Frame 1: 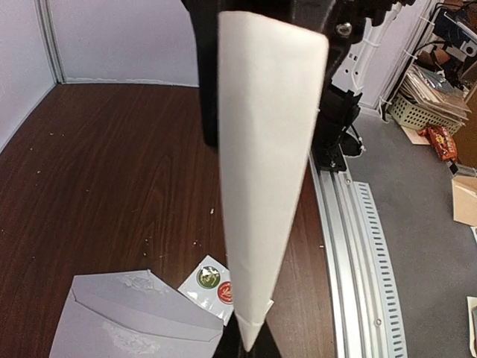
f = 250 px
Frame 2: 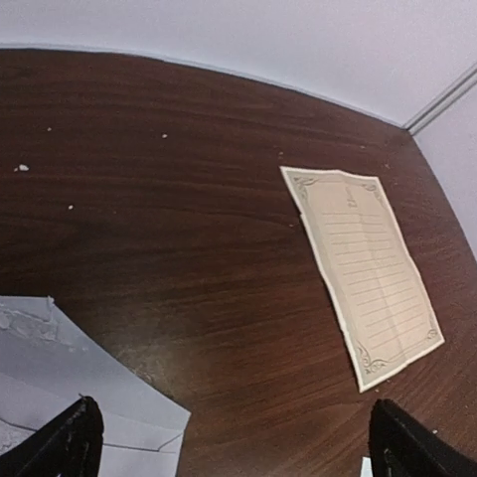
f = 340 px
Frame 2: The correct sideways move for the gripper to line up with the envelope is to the left.
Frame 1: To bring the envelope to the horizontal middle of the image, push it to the right.
